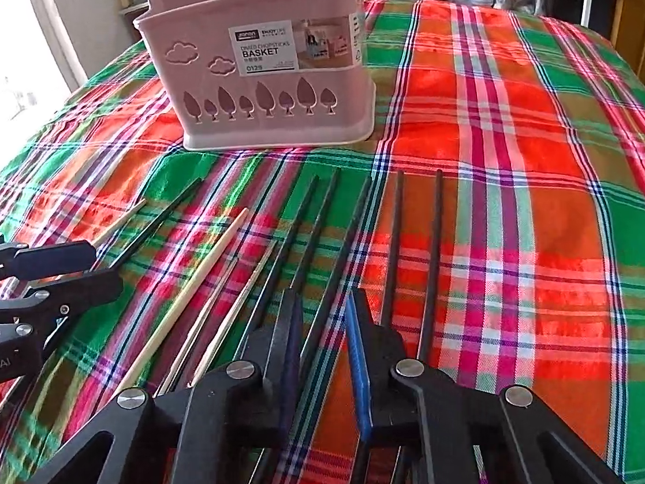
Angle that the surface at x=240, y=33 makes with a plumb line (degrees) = 1
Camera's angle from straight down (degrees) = 38
